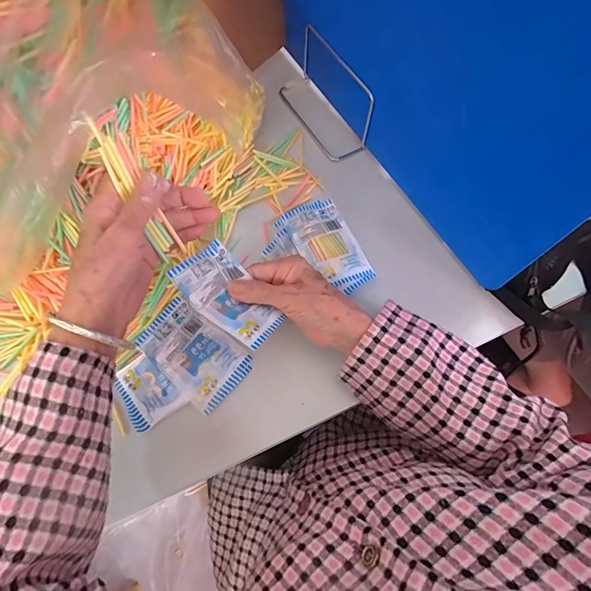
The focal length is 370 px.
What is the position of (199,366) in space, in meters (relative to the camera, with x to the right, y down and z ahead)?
(-0.098, 0.072, 0.379)

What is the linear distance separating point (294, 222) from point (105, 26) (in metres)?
0.30

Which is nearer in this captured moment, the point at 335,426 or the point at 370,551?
the point at 370,551

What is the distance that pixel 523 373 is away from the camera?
0.93 m

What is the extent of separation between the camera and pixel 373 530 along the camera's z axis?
0.811ft

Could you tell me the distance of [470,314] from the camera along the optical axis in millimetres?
416

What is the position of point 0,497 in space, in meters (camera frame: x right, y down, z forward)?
(-0.182, 0.124, 0.230)

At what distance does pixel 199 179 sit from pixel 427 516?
1.325 feet

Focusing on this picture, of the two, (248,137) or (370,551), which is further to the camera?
(248,137)

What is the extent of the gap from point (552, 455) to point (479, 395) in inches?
2.54

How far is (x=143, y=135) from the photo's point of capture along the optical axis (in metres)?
0.43

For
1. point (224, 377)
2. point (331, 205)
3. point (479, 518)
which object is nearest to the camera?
point (479, 518)

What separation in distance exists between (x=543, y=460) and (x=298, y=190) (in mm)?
363

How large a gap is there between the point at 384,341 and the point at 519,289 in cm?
15.9

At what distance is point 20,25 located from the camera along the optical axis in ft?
1.29

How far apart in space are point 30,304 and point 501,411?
0.47 metres

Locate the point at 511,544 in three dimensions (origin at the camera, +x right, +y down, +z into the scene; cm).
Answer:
(12.2, 14.0, 21.1)

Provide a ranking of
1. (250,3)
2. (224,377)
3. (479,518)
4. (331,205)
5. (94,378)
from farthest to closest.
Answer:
1. (250,3)
2. (331,205)
3. (224,377)
4. (94,378)
5. (479,518)

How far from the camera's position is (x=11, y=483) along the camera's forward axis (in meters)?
0.23

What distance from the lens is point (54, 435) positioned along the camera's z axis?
24.4 cm

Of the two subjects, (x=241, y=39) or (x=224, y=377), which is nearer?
(x=224, y=377)

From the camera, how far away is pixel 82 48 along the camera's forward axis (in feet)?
1.35

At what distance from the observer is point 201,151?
463 mm
